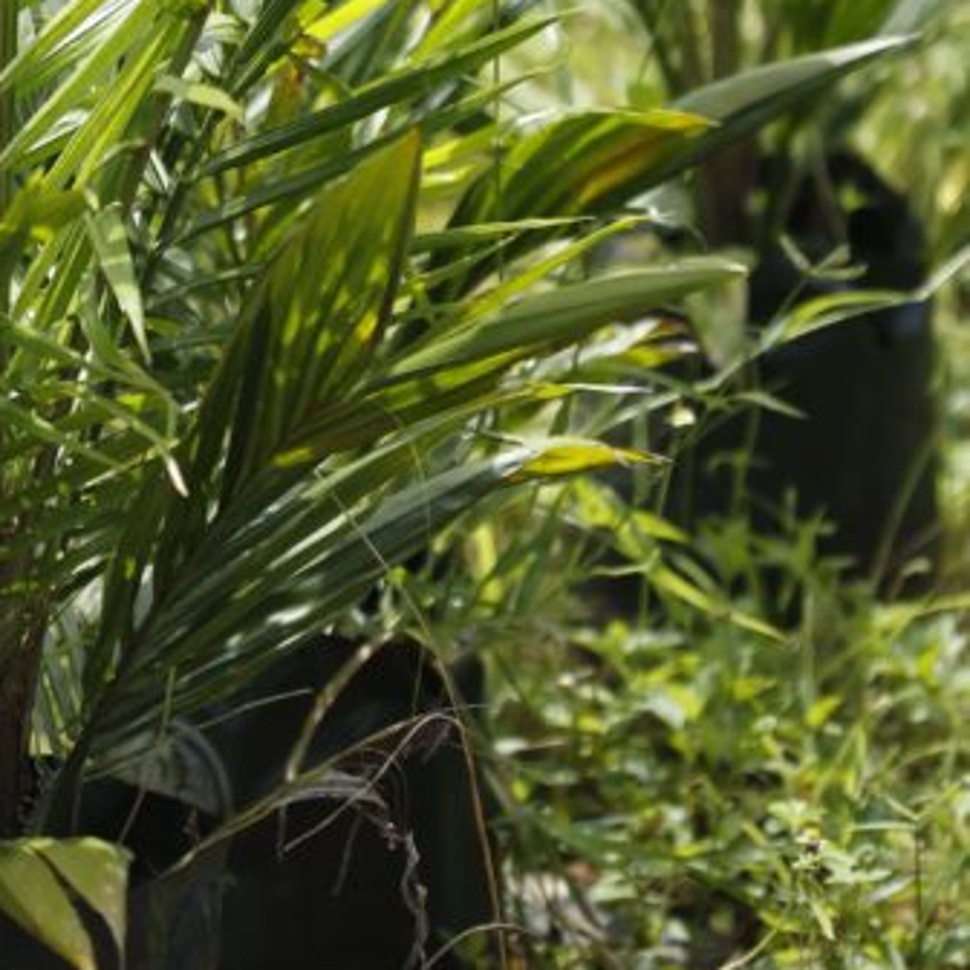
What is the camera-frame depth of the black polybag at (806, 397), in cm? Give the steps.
Edge pixels: (846, 146), (849, 574)
True size parallel to the image plane ≈ 31.2 cm
Apparent size = √((849 − 846)² + (574 − 146)²) = 428 px
Focal length ≈ 7430 px
Depth = focal length × true size / apparent size = 7430 × 31.2 / 428 = 541.6 cm
